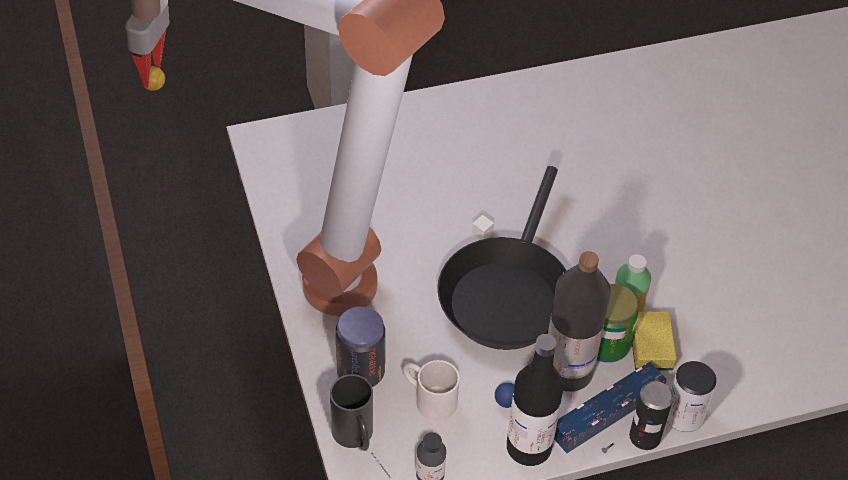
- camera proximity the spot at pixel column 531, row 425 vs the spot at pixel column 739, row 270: spot at pixel column 531, row 425
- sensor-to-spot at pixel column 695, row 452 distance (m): 3.19
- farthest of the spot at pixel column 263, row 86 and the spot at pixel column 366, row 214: spot at pixel column 263, row 86
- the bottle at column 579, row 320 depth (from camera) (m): 2.28
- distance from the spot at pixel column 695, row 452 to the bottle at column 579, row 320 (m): 1.04
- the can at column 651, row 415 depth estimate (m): 2.29
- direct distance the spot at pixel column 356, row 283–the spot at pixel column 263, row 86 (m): 1.47
